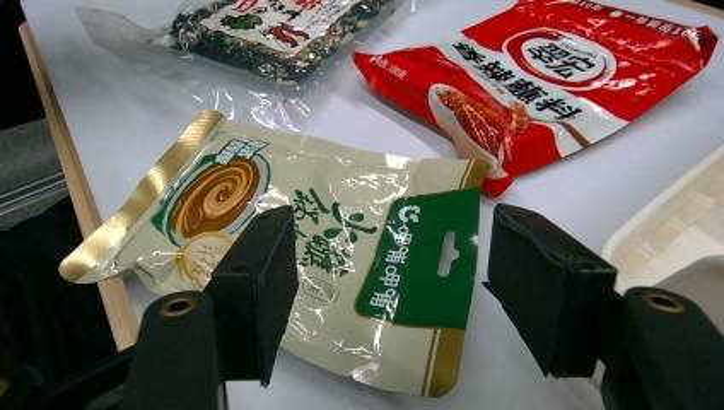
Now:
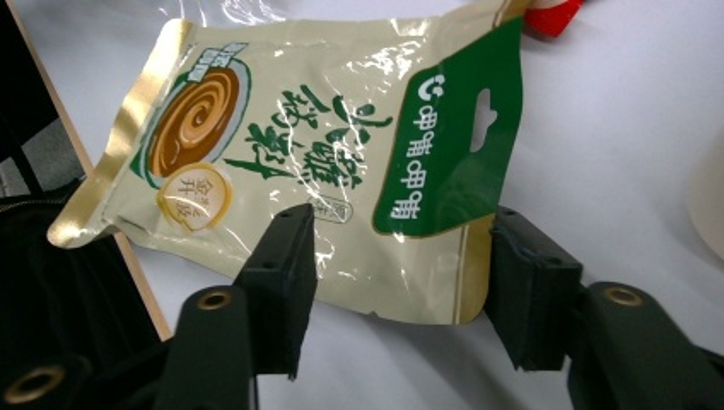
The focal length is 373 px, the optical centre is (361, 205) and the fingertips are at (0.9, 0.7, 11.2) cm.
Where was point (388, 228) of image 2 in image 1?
[366, 313]
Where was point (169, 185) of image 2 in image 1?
[190, 245]
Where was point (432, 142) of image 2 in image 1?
[407, 255]
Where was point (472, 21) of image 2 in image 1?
[444, 174]
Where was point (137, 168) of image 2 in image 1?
[159, 224]
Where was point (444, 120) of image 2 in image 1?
[417, 242]
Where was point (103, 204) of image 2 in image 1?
[118, 249]
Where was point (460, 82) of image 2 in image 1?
[431, 217]
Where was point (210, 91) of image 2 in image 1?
[234, 175]
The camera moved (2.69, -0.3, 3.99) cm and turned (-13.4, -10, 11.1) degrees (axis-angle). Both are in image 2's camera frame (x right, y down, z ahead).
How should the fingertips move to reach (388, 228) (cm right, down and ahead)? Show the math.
Same point in image 1: (366, 313)
Lens distortion: small
Corrected for the turn = (366, 313) rotated by (13.4, 10, -11.1) degrees = (443, 215)
Disparity in x = 443 − 388 = 55 px
Pixels from centre = 443 − 361 = 82 px
Depth = (focal length × move right − pixels from centre × move ahead) / disparity = (373 × 2.69 − 82 × 3.99) / 55 = (1003.37 − 327.18) / 55 = 676.19 / 55 = 12.3 cm
Right of the camera = (x − centre x) × depth / focal length = (388 − 361) × 12.3 / 373 = 0.9 cm
Down from the camera = (y − centre y) × depth / focal length = (228 − 205) × 12.3 / 373 = 0.8 cm
From the fingertips = (right, down, depth) − fingertips = (0.9, 0.8, 12.3) − (0.9, 0.7, 11.2) = (0.0, 0.1, 1.1) cm
Between the fingers? maybe
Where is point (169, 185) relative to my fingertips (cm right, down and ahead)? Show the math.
Same point in image 1: (190, 245)
Lens distortion: small
Corrected for the turn = (190, 245) rotated by (13.4, 10, -11.1) degrees = (266, 182)
Disparity in x = 266 − 169 = 97 px
Pixels from centre = 266 − 361 = -95 px
Depth = (focal length × move right − pixels from centre × move ahead) / disparity = (373 × 2.69 − (-95) × 3.99) / 97 = (1003.37 − (-379.05)) / 97 = 1382.42 / 97 = 14.3 cm
Right of the camera = (x − centre x) × depth / focal length = (169 − 361) × 14.3 / 373 = -7.4 cm
Down from the camera = (y − centre y) × depth / focal length = (185 − 205) × 14.3 / 373 = -0.8 cm
From the fingertips = (right, down, depth) − fingertips = (-7.4, -0.8, 14.3) − (0.9, 0.7, 11.2) = (-8.3, -1.5, 3.1) cm
Between the fingers? no
